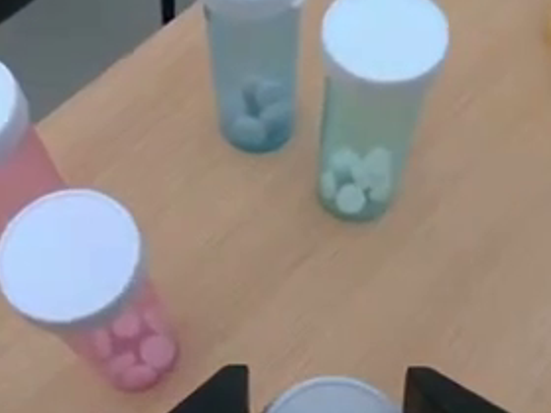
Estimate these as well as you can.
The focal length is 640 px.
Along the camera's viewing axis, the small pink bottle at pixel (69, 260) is 10.9 centimetres out.
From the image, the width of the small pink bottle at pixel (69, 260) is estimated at 2.2 centimetres.
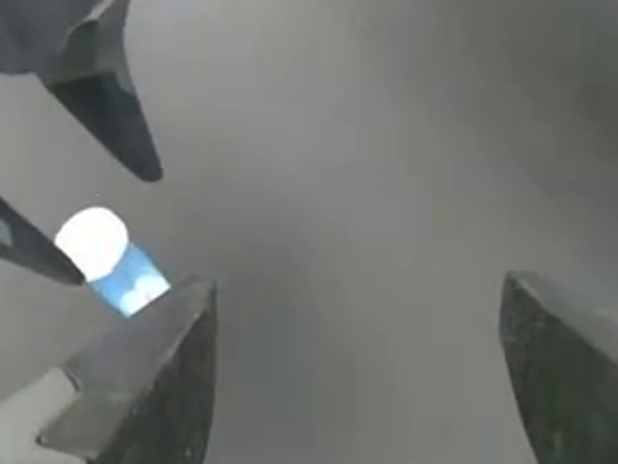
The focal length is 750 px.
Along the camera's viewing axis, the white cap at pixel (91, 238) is 28.4 centimetres out.
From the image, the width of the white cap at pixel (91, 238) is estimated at 2.3 centimetres.
